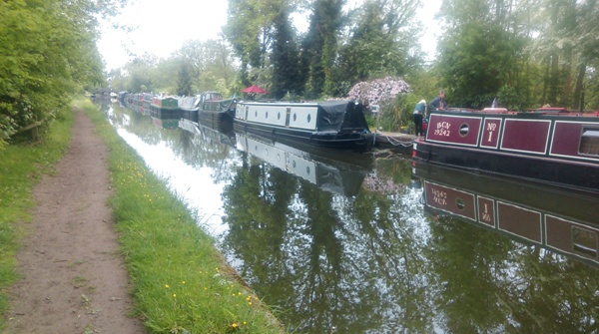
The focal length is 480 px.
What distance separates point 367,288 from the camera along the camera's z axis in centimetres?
465

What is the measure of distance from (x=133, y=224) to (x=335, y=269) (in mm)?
2146

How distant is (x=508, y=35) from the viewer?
540 inches

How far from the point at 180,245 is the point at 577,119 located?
24.6 ft

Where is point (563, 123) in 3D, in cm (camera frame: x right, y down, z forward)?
(484, -81, 884)

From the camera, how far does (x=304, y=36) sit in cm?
2359

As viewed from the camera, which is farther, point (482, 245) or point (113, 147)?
point (113, 147)

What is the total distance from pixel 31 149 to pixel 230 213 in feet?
16.4

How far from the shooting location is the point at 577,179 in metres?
8.52

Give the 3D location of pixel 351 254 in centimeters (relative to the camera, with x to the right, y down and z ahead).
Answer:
(61, 102, 561)

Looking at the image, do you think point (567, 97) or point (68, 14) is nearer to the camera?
point (68, 14)

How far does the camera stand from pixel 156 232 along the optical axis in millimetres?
4680

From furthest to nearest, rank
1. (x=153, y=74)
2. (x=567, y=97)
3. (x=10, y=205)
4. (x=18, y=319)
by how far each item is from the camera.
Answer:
(x=153, y=74) > (x=567, y=97) > (x=10, y=205) > (x=18, y=319)

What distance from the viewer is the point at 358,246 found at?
233 inches

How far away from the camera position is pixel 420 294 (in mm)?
4520

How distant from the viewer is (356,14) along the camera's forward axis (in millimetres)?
21234

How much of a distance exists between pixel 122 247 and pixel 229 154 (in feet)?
35.4

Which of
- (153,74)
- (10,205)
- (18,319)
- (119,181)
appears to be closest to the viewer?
(18,319)

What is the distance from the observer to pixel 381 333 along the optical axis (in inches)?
150

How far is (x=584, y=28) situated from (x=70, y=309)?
11.2 meters

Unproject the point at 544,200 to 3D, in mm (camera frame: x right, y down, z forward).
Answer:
(4143, 574, 8148)

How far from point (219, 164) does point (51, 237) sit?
8.25 meters

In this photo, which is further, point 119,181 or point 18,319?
point 119,181
